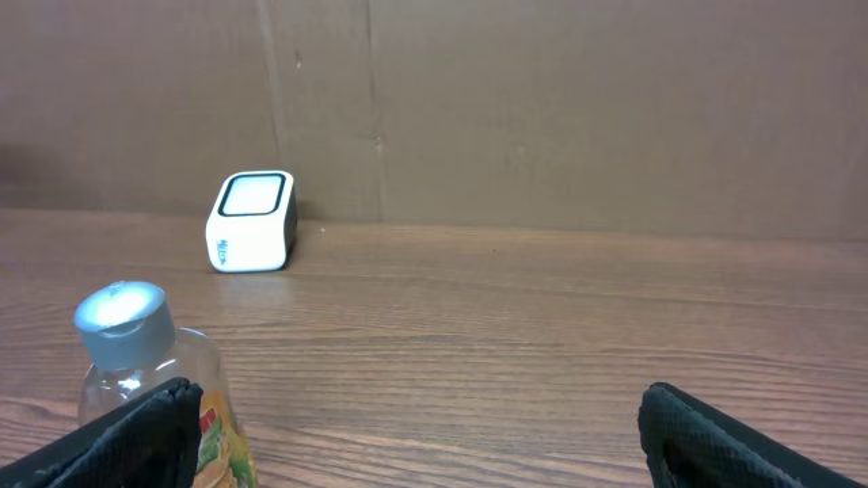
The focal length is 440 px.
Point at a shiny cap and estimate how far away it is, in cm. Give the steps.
Position in the image: (125, 324)
Opposite edges: (108, 286), (147, 365)
Size in the image = √((147 − 108)² + (365 − 286)²) = 88 px
True size ≈ 3.7 cm
Distance from the camera = focal length × true size ÷ size in the image = 440 × 3.7 ÷ 88 = 18.5 cm
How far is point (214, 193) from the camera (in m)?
0.682
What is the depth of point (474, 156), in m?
0.597
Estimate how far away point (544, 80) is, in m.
0.545
